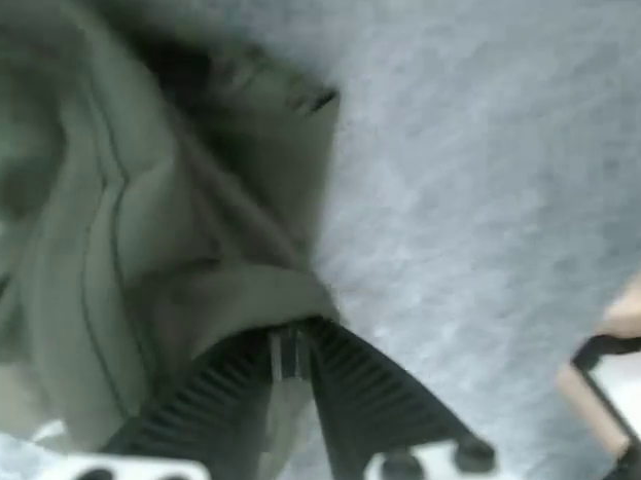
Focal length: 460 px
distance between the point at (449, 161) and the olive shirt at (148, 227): 9 cm.
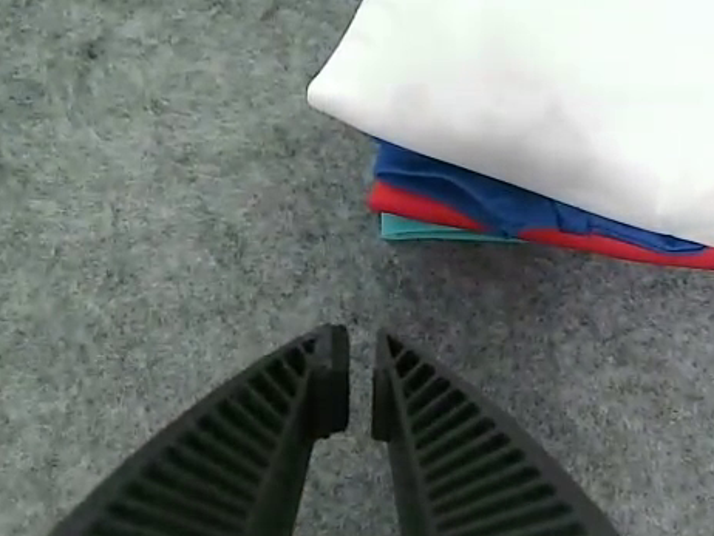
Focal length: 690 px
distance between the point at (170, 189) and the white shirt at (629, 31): 15 cm.
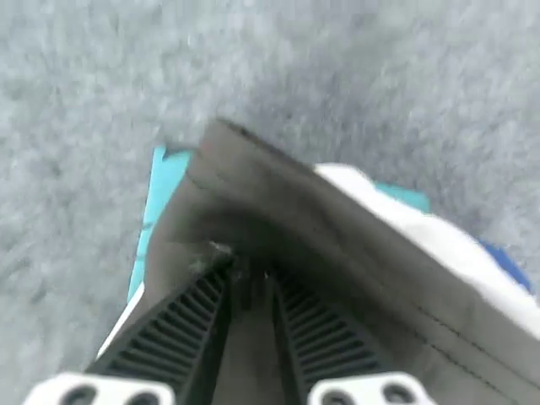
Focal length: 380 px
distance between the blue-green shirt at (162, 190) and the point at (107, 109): 5 cm.
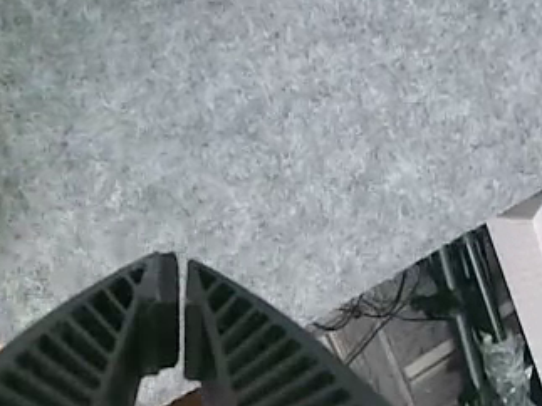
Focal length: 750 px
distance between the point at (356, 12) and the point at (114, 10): 9 cm.
